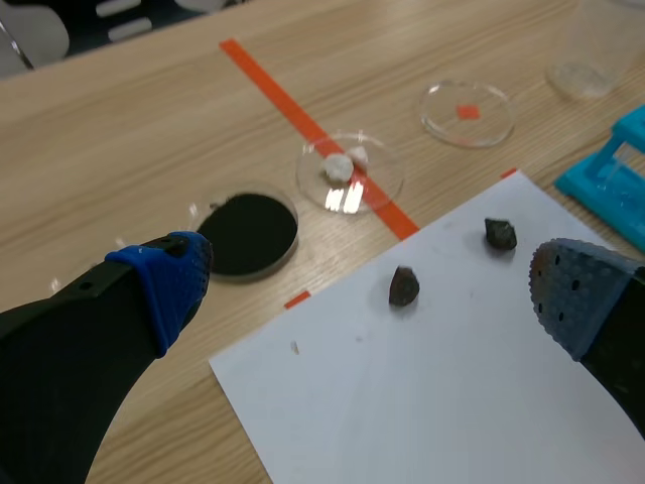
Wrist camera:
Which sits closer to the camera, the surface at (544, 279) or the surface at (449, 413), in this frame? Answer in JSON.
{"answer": "surface at (544, 279)"}

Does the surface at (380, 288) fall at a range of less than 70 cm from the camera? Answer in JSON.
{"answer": true}

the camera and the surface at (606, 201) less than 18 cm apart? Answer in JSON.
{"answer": false}

